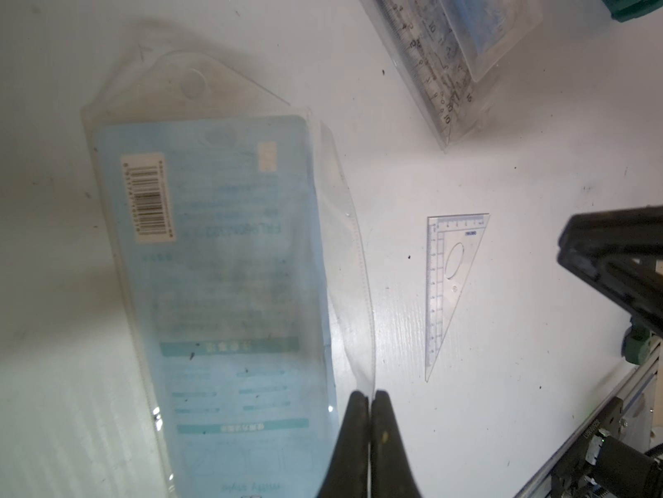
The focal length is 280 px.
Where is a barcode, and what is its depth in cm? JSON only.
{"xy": [143, 168], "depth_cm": 10.7}
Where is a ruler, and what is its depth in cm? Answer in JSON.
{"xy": [424, 49], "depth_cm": 17.4}
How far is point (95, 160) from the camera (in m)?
0.104
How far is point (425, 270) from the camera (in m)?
0.200
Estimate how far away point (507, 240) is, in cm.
24.6
